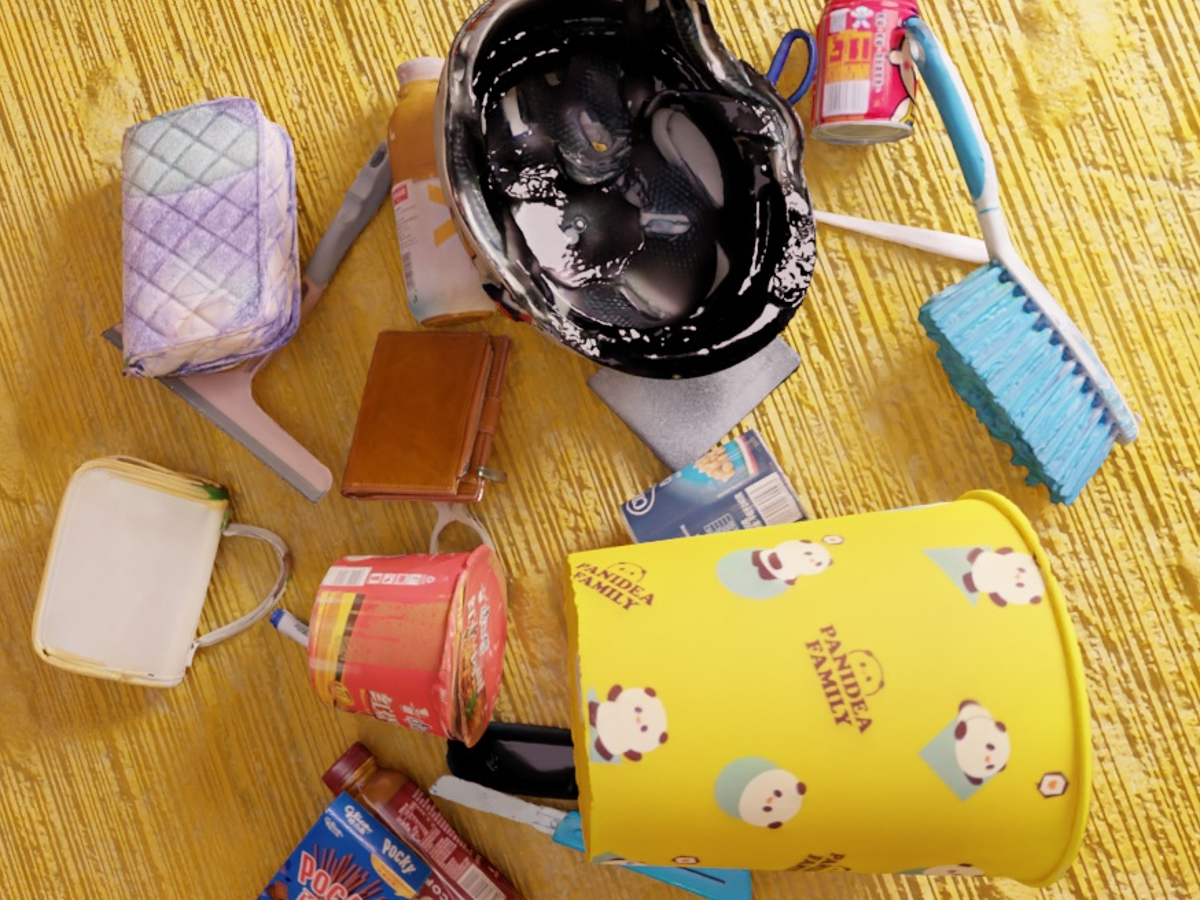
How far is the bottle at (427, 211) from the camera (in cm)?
90.6
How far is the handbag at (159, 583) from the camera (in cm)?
96.9
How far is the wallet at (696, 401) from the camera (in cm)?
89.1
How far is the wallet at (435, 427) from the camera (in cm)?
89.2
